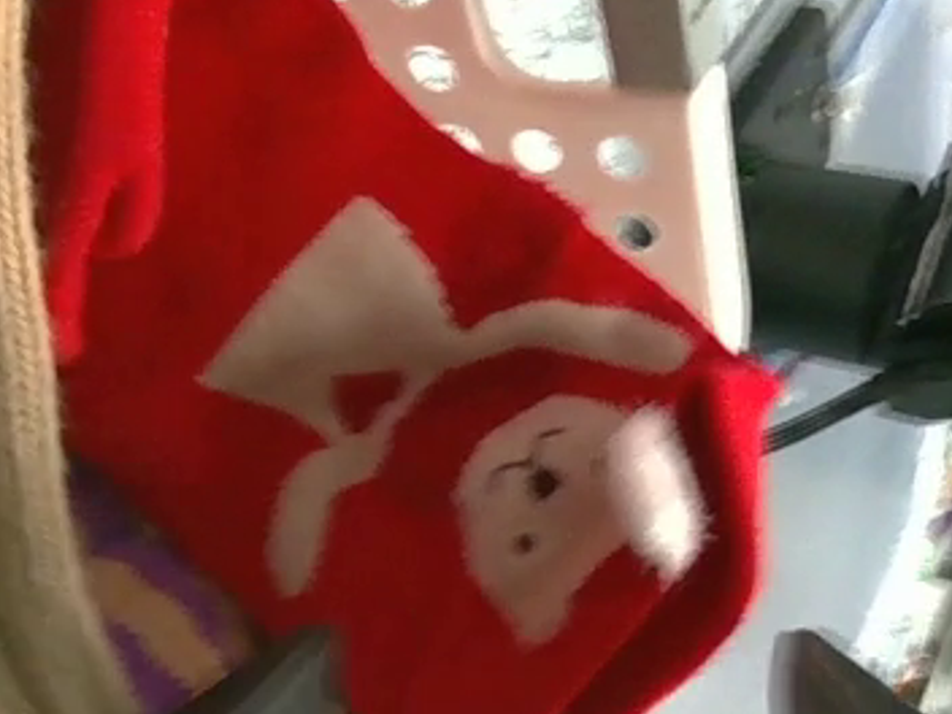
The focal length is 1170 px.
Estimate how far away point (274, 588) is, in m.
0.18
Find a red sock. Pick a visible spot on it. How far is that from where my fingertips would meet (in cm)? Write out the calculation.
Where the fingertips would meet: pixel (556, 643), depth: about 14.9 cm
Red sock: pixel (404, 401), depth: about 18.2 cm
Ahead = object depth - fingertip depth = 18.2 - 14.9 = 3.3 cm
Right of the fingertips: about -2.4 cm
Down from the fingertips: about -3.4 cm
Total distance = sqrt(ahead^2 + right^2 + down^2) = sqrt(3.3^2 + (-2.4)^2 + (-3.4)^2) = 5.3 cm
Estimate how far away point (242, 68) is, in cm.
17.0
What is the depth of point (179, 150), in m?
0.17
